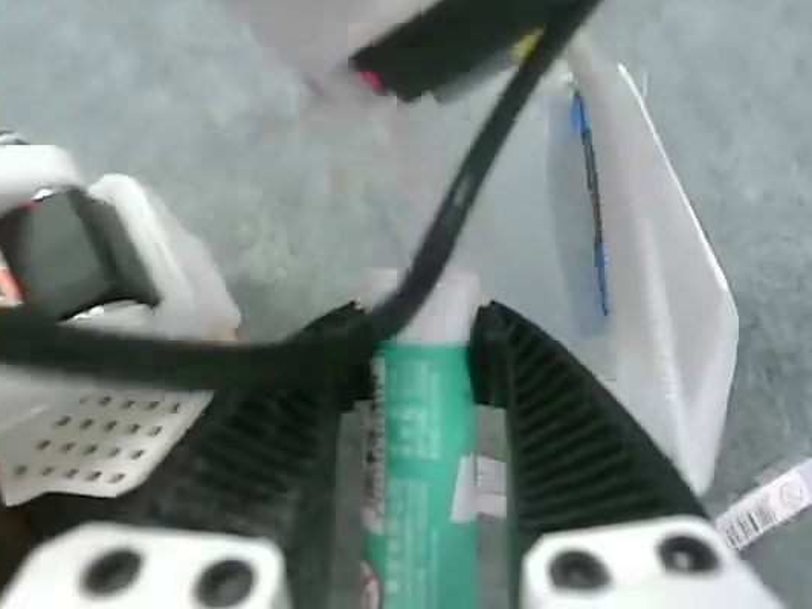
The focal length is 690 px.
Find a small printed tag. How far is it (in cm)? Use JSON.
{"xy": [770, 505], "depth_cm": 28.2}
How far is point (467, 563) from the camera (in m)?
0.120
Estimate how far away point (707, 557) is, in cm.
7.7
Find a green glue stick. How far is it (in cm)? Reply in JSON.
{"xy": [420, 434], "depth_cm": 12.0}
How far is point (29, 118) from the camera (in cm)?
30.2
